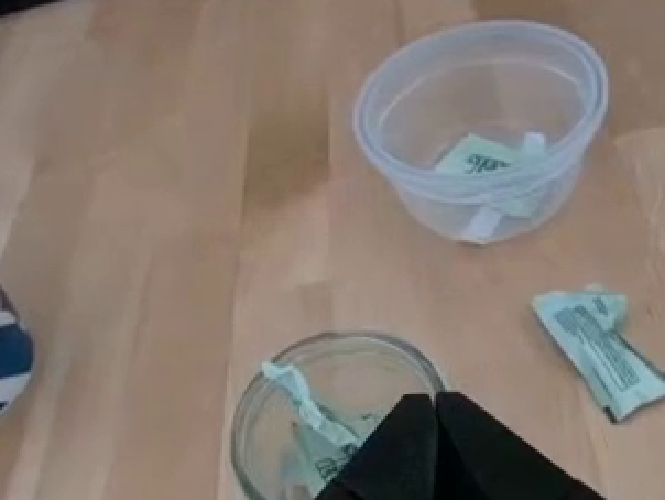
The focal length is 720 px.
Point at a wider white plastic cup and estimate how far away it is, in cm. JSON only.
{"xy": [503, 80], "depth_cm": 33.4}
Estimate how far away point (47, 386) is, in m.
0.319
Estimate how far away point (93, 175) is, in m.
0.412
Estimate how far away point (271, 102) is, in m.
0.418
